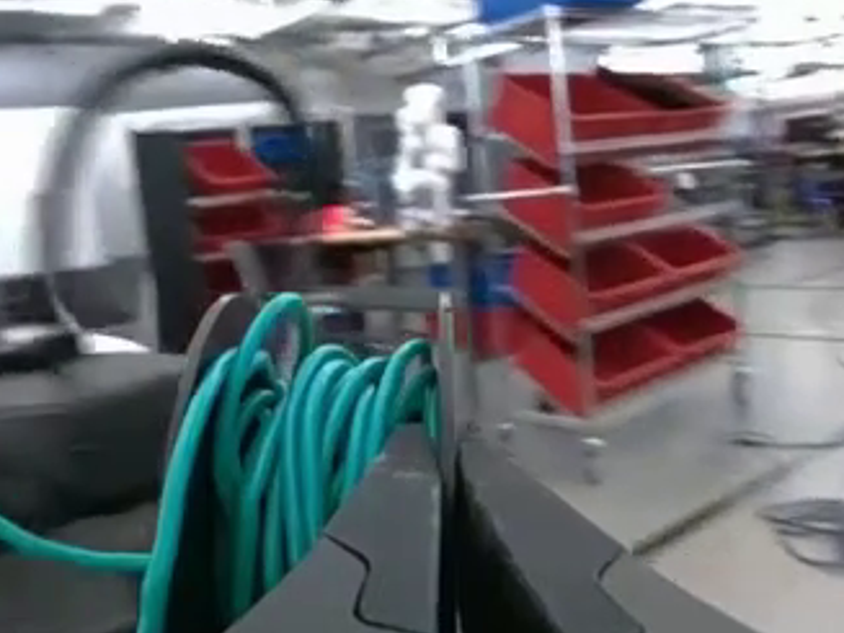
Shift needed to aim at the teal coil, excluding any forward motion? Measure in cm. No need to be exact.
2 cm to the left; 1 cm up

